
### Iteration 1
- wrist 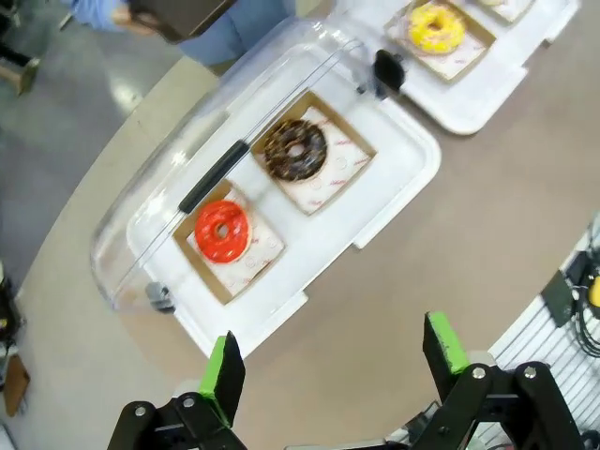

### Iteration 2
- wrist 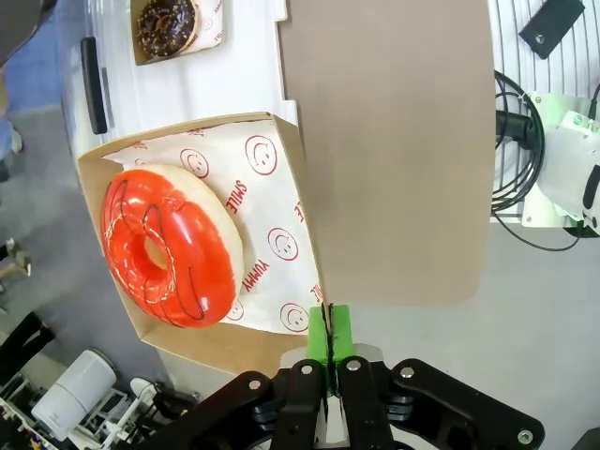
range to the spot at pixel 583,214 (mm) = 334
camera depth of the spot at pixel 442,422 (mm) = 84
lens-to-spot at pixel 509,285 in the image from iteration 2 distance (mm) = 1259
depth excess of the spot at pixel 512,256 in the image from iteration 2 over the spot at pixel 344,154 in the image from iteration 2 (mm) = 786
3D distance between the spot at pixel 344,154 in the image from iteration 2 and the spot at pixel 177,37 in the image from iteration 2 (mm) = 268
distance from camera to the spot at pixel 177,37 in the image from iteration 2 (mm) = 370
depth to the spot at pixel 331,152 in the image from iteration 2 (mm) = 424
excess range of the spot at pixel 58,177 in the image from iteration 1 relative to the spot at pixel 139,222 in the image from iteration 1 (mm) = 1453
